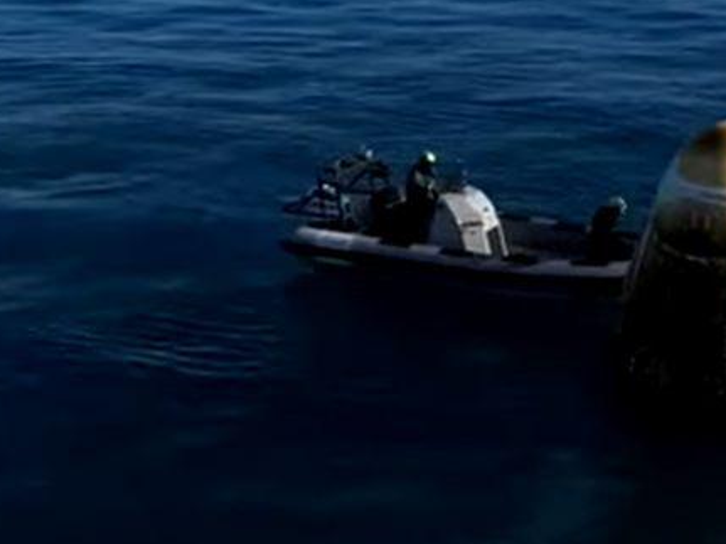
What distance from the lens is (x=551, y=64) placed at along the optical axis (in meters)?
54.2

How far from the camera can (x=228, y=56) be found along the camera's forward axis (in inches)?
2198

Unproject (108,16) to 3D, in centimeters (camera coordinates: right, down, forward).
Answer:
(-1276, -1285, 6483)

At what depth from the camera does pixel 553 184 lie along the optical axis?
129ft

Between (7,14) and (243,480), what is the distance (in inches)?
1847

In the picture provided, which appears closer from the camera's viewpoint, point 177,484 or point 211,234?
point 177,484

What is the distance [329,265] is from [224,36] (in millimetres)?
30752

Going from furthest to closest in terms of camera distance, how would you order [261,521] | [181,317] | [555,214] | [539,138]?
[539,138] > [555,214] > [181,317] > [261,521]

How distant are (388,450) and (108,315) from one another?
8717 millimetres

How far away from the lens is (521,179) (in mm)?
39968

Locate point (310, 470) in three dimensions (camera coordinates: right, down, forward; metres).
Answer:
(-0.95, 3.61, 24.32)

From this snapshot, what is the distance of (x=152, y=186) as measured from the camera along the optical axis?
39342mm

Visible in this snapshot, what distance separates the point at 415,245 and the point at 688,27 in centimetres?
3557

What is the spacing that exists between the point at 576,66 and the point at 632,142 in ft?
37.2

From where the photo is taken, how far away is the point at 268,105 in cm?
4817

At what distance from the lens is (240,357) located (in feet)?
94.3

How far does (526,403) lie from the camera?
26.7m

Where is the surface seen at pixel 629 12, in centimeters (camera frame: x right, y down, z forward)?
(1365, -1330, 6598)

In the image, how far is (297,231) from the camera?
32140mm

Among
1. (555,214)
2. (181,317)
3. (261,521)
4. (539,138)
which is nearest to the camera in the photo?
(261,521)

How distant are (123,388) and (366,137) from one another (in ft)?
62.4

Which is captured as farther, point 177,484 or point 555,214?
point 555,214

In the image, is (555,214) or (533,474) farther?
(555,214)
